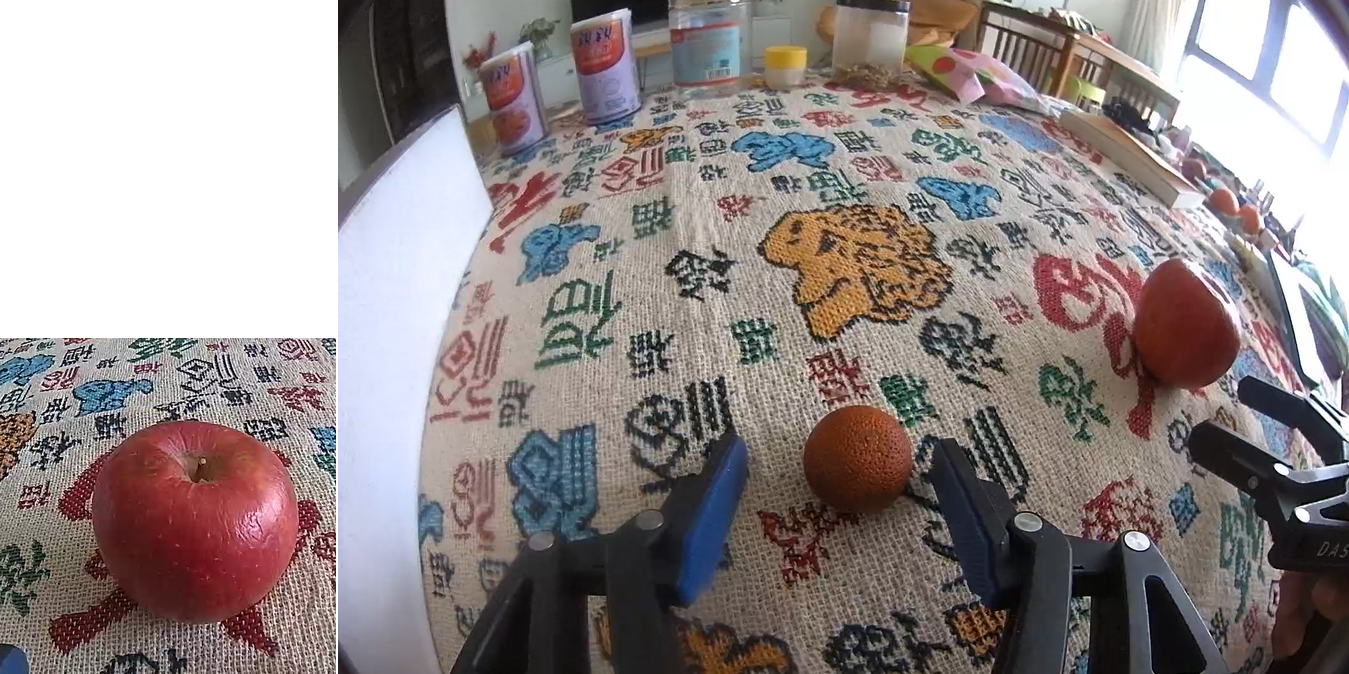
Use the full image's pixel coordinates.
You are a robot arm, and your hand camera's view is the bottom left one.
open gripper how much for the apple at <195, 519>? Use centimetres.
6.5

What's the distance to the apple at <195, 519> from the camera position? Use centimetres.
10.2

